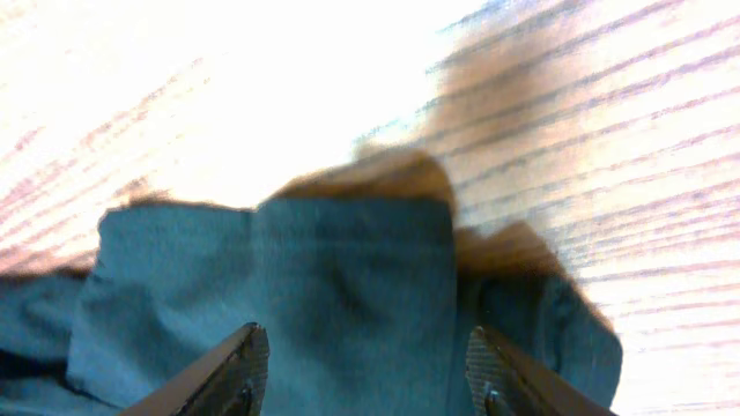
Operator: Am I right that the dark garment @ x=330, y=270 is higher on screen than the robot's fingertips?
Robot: yes
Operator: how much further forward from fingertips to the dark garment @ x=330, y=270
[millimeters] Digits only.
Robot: 47
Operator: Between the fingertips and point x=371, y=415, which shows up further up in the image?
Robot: the fingertips
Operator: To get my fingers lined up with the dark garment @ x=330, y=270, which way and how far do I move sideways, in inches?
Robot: left 0.6
